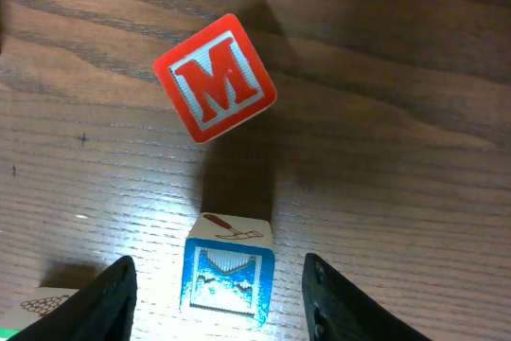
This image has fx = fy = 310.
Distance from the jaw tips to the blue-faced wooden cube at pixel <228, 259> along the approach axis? about 0.8 cm
